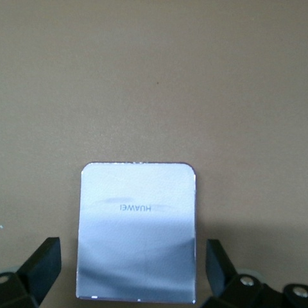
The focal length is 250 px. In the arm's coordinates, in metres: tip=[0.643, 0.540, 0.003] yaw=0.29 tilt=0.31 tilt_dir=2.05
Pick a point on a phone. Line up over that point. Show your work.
Phone: pixel (136, 231)
Where the gripper would land: (136, 245)
Offset right in the picture: about 0.001 m
Offset up in the picture: about 0.009 m
Picture right, in the arm's axes = (cos(yaw), sin(yaw)) = (cos(0.29), sin(0.29)) = (0.958, 0.286)
Picture up, in the arm's axes = (-sin(yaw), cos(yaw)) = (-0.286, 0.958)
Move = offset right * picture right + offset up * picture up = 0.001 * (0.958, 0.286) + 0.009 * (-0.286, 0.958) = (-0.002, 0.009) m
New position = tip + move = (0.643, 0.540) + (-0.002, 0.009) = (0.641, 0.549) m
Distance to move = sqrt((-0.002)^2 + 0.009^2) = 0.009 m
Lined up already (within 0.02 m)? 0.009 < 0.02, so yes
